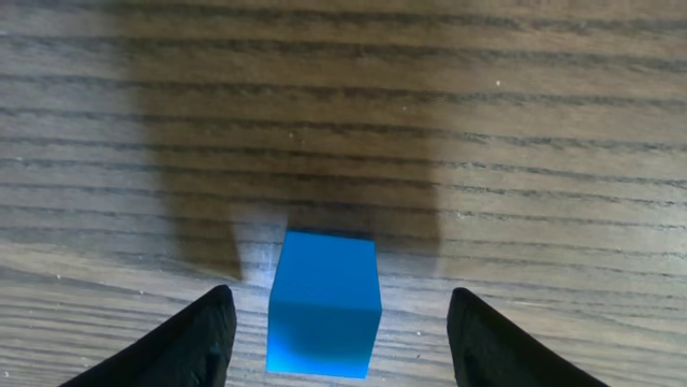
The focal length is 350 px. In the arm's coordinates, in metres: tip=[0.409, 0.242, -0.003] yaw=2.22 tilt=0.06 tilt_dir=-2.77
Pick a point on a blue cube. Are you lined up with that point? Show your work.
Blue cube: at (324, 306)
Spot straight below the gripper: (343, 305)
Error right in the picture ≈ -0.005 m
Error up in the picture ≈ 0.014 m
Picture right, in the arm's axes = (cos(yaw), sin(yaw)) = (cos(2.22), sin(2.22)) = (-0.605, 0.797)
Picture up, in the arm's axes = (-sin(yaw), cos(yaw)) = (-0.797, -0.605)
Move = error right × picture right + error up × picture up = -0.005 × (-0.605, 0.797) + 0.014 × (-0.797, -0.605) = (-0.008, -0.012) m
New position = tip + move = (0.409, 0.242) + (-0.008, -0.012) = (0.401, 0.230) m
Length of the move = √((-0.008)² + (-0.012)²) = 0.014 m
Lined up (within 0.02 m)? 0.014 < 0.02, so yes
